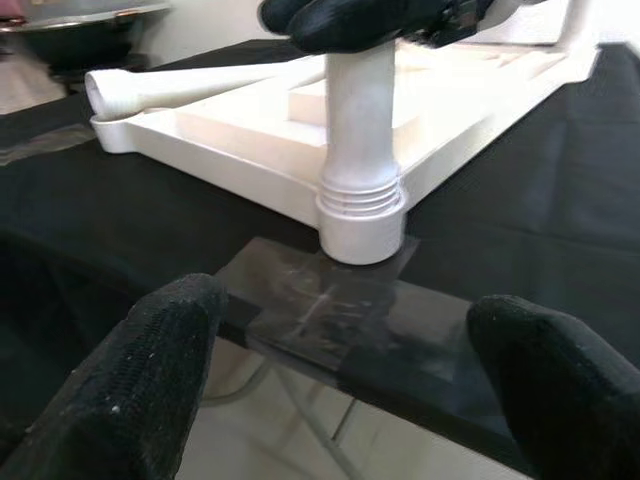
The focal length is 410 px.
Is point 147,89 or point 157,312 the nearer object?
point 157,312

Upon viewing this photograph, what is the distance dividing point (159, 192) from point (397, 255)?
0.748 feet

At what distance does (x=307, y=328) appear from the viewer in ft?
0.746

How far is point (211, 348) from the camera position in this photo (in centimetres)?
9.1

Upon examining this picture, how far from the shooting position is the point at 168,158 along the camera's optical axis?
1.345 ft

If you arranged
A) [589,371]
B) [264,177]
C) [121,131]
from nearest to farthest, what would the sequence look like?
1. [589,371]
2. [264,177]
3. [121,131]

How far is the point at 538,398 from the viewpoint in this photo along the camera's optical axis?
0.247ft

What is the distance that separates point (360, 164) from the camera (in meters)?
0.240

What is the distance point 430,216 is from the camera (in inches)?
11.95

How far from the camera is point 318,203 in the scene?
0.895 feet

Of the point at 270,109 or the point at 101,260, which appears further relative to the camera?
the point at 270,109

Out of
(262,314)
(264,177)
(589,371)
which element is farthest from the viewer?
(264,177)

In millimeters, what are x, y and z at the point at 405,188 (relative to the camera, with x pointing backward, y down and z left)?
(-291, -36, -60)

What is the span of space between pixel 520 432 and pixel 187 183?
1.176 ft

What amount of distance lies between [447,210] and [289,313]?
14.9 cm

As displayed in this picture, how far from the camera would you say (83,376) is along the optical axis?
61mm

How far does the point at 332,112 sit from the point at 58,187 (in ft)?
1.028

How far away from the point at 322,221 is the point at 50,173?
0.327 m

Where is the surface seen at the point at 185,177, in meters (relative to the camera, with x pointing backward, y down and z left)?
(-0.396, -0.060, 0.132)

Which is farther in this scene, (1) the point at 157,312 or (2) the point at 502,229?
(2) the point at 502,229

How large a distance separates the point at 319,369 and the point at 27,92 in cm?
126.3

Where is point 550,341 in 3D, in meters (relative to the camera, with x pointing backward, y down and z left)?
(-0.071, 0.018, -0.040)

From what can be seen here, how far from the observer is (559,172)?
348 mm
